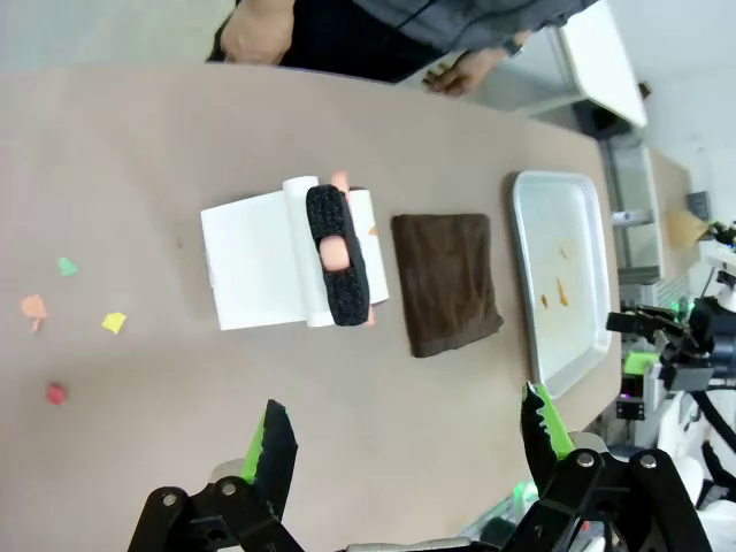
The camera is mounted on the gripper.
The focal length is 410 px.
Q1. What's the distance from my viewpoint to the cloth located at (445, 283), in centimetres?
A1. 49 cm

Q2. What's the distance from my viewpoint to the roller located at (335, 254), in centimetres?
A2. 23 cm

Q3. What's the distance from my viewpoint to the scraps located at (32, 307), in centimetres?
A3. 24 cm

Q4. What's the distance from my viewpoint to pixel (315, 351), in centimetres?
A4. 39 cm

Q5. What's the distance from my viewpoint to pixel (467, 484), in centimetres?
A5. 53 cm

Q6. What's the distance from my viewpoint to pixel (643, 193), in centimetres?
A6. 307 cm

